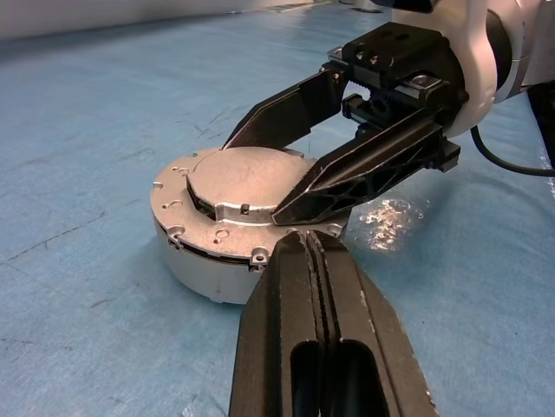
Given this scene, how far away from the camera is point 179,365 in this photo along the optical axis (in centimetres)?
13.0

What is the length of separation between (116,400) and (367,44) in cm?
17.6

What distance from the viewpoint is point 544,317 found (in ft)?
0.520

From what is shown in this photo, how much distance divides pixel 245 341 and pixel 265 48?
55.3 centimetres

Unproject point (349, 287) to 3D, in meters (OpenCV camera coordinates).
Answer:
(0.015, 0.016, 0.071)

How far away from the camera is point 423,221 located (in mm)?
210

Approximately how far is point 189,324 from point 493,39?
18.5cm

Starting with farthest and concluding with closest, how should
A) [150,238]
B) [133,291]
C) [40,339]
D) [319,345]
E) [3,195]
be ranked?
[3,195], [150,238], [133,291], [40,339], [319,345]

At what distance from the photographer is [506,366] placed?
13.8 centimetres

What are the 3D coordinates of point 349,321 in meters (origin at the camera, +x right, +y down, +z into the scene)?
(0.013, 0.020, 0.064)

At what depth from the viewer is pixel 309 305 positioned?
0.067 metres

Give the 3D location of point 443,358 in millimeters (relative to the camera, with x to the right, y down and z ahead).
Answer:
(68, 60, 139)

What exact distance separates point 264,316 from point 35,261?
15.4cm

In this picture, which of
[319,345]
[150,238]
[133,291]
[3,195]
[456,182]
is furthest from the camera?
[456,182]

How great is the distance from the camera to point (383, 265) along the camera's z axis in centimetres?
17.8

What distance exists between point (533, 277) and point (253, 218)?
6.10 inches

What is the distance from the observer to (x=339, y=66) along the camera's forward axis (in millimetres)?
171

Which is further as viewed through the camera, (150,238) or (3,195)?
(3,195)

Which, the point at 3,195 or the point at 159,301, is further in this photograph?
the point at 3,195

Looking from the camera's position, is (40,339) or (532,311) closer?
(40,339)

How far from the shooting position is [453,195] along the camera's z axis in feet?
0.768

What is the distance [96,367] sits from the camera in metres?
0.127
